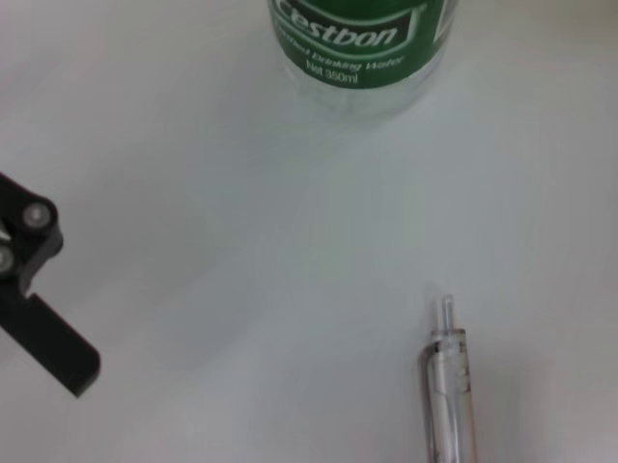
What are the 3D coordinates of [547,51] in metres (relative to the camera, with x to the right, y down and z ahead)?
(0.084, -0.066, 0.214)

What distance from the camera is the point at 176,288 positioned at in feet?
0.669

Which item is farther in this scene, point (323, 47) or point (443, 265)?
point (443, 265)

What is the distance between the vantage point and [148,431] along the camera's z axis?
19.4 cm

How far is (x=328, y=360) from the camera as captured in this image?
0.195m

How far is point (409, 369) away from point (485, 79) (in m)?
0.107

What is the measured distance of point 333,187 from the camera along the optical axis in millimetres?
208

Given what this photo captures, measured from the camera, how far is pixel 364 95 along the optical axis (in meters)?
0.190

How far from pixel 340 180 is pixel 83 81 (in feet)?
0.345

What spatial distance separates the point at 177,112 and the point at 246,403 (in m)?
0.108

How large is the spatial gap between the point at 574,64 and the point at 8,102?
21.0cm

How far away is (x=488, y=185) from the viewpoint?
8.06 inches

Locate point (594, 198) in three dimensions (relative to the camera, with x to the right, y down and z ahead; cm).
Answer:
(9.5, -1.2, 20.1)

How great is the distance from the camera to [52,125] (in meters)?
0.220

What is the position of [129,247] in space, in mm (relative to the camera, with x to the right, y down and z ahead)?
(-66, 5, 208)

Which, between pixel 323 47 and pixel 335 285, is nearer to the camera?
pixel 323 47

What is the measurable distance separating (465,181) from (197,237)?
0.097 metres

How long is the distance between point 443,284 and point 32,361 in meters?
0.143

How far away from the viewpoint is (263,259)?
0.204 m

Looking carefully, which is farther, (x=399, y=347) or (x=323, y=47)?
(x=399, y=347)

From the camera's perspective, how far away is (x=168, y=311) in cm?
20.2
